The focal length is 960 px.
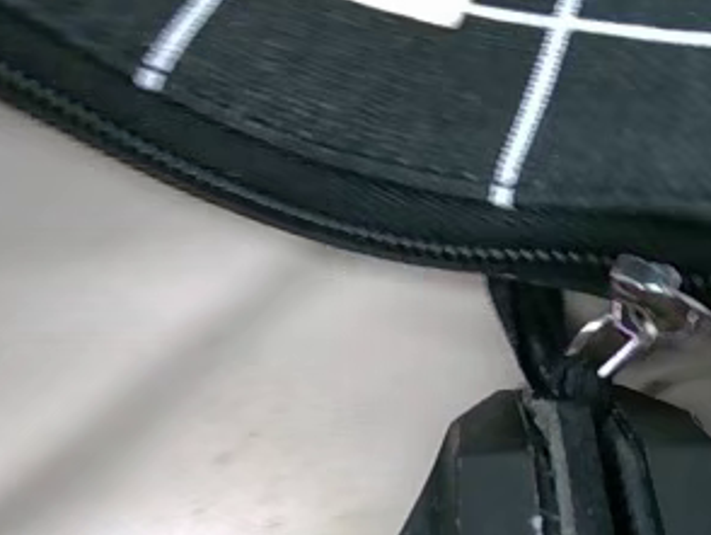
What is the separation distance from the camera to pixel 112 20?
120 millimetres

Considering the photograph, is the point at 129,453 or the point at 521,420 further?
the point at 129,453

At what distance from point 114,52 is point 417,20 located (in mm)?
37

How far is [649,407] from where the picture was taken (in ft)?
0.260

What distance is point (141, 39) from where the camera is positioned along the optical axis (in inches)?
4.71

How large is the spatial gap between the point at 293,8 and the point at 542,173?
0.123 ft

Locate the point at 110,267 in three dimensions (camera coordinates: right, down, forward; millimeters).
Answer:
(-31, 0, 125)

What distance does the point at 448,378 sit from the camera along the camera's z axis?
105 millimetres

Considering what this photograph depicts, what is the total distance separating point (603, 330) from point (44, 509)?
0.223 feet

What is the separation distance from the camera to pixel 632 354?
0.092 metres

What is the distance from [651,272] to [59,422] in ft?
0.237

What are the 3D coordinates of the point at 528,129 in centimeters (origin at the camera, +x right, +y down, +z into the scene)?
(1.9, -1.5, 10.5)

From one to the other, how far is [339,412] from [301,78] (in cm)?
3.9

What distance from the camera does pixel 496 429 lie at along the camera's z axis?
7.7cm

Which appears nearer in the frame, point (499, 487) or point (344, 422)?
point (499, 487)

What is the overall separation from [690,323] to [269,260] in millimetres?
53

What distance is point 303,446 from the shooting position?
0.111 m

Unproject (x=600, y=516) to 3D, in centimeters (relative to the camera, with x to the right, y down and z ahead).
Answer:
(1.8, 1.8, 6.7)

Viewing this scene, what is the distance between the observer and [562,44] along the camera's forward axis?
0.110 meters

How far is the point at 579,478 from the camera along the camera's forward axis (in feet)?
0.230

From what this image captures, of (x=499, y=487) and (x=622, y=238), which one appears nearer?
(x=499, y=487)
